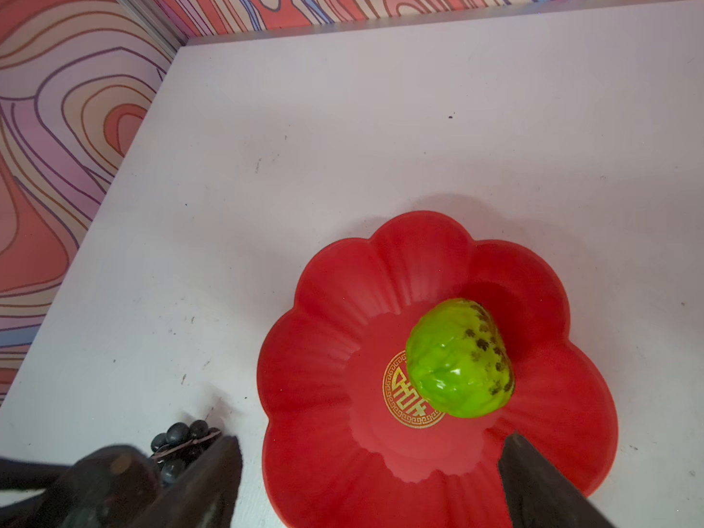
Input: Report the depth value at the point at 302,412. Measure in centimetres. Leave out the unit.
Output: 27.9
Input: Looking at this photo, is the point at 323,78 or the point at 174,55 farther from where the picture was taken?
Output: point at 174,55
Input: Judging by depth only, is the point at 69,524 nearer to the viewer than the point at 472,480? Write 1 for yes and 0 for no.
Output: 1
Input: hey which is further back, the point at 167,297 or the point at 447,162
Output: point at 167,297
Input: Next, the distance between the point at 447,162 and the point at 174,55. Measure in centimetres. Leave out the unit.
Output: 62.9
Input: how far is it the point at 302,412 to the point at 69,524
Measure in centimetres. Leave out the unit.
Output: 16.1
